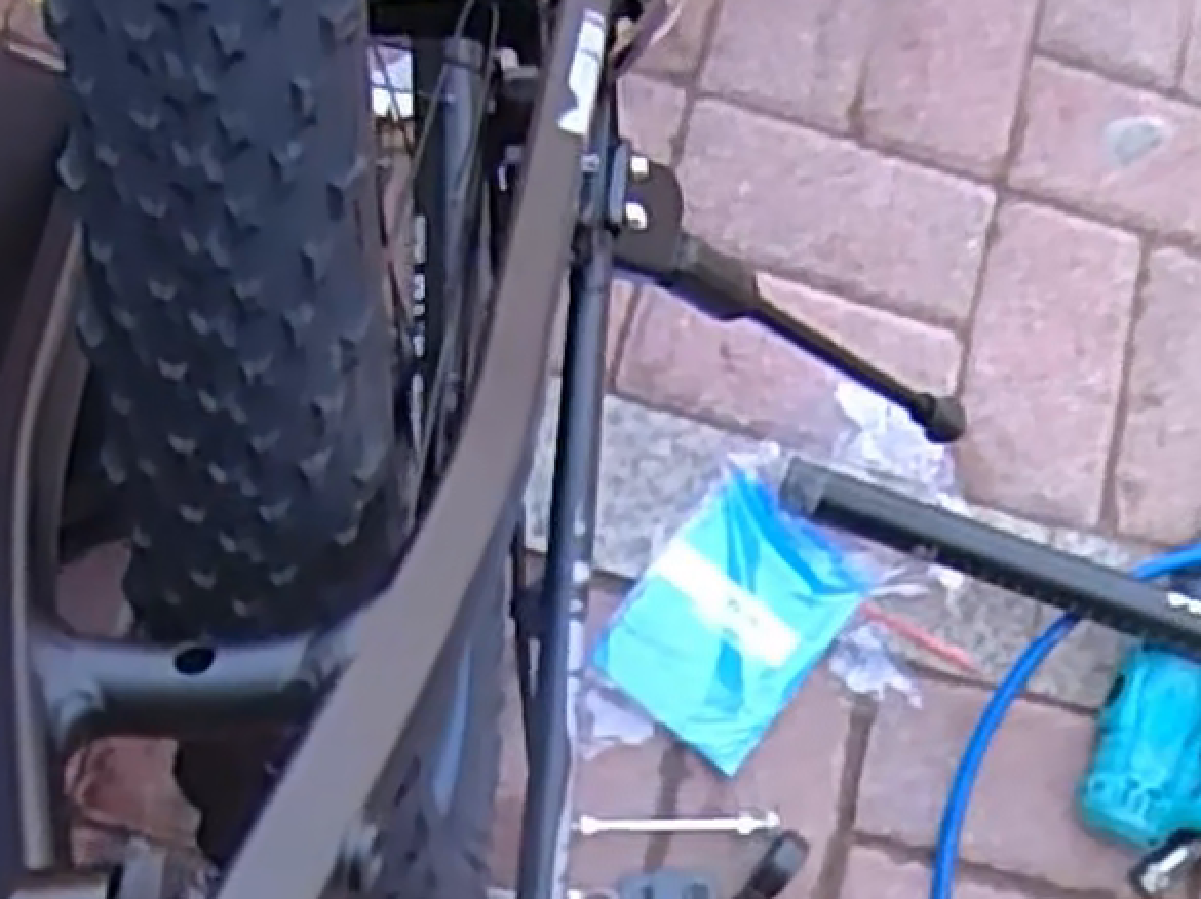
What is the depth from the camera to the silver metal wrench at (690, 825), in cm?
87.7
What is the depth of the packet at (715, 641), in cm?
91.3
